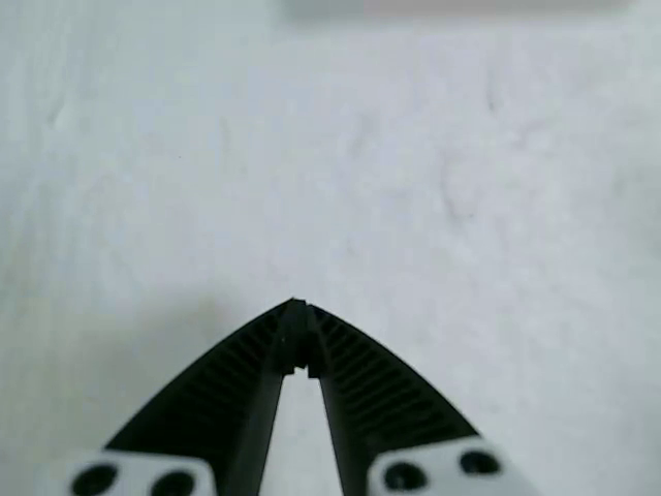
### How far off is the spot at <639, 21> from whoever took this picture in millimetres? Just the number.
218

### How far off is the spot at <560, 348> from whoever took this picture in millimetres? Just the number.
165

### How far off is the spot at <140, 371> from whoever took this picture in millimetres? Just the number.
163

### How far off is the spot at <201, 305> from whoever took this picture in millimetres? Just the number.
171

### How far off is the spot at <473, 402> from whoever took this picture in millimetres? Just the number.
159

